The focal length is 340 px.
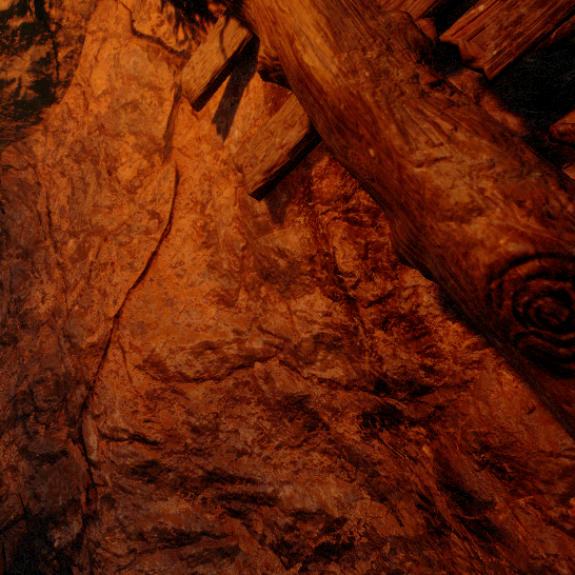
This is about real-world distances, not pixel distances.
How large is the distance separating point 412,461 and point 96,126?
123 inches

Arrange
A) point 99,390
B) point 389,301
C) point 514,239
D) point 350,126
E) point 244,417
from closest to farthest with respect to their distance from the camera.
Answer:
point 514,239 → point 350,126 → point 389,301 → point 244,417 → point 99,390

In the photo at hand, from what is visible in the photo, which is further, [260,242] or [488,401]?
[260,242]

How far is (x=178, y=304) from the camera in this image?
1995 mm

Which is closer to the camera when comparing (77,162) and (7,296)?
(77,162)

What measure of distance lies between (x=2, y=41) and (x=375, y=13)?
287 cm

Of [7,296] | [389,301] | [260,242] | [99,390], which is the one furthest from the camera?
[7,296]

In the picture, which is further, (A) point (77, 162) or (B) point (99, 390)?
(A) point (77, 162)

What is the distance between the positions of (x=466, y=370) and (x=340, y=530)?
100 cm

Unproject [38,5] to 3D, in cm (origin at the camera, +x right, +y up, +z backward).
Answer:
(-172, 194, -243)

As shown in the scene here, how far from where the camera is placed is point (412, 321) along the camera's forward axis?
3.71ft

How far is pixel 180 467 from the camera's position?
1892 mm

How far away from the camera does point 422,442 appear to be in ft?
3.76

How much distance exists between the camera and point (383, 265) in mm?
1218

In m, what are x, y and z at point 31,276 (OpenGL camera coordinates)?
(-2.32, 0.09, -3.03)

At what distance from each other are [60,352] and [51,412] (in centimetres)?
46

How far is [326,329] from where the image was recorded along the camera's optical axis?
1433mm

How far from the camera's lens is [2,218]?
11.1ft

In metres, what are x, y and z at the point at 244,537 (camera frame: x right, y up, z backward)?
(-0.23, -1.35, -1.74)

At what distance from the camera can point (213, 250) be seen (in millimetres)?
1971

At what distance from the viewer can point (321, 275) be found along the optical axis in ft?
4.61

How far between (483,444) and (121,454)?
1979 mm

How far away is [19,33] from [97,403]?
8.70 feet
